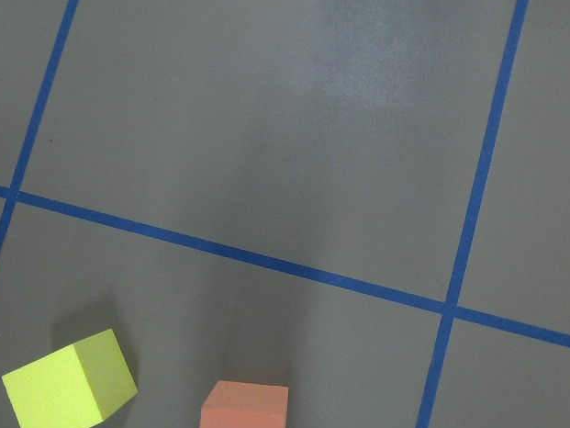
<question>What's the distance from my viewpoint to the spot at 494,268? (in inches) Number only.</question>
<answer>14.0</answer>
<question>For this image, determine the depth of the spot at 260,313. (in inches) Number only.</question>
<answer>14.4</answer>
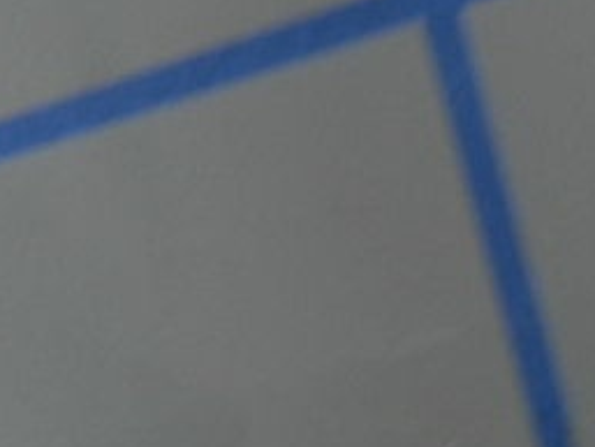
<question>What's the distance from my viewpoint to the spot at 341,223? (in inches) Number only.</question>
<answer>11.1</answer>
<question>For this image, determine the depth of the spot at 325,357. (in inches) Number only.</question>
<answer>11.1</answer>
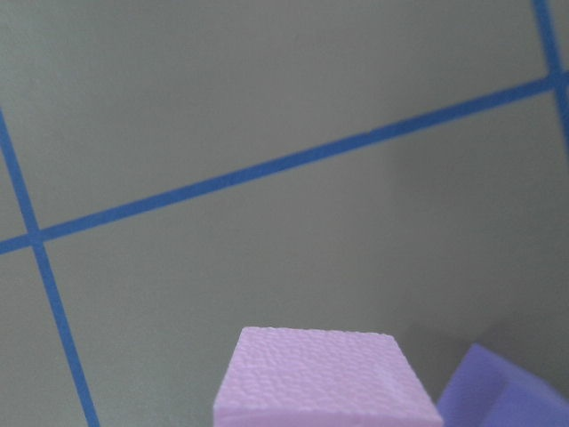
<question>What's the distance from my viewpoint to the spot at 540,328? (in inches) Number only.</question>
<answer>11.7</answer>
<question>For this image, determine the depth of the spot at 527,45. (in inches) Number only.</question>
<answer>11.2</answer>
